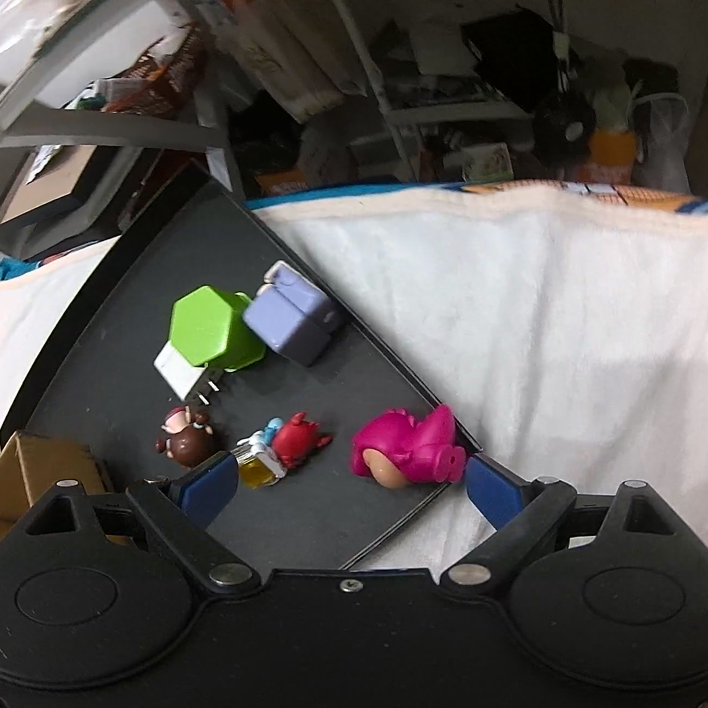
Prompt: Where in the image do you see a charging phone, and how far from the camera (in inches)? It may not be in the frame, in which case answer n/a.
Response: n/a

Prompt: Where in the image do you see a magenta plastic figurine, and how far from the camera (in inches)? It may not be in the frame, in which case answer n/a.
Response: (408, 450), 7.1 in

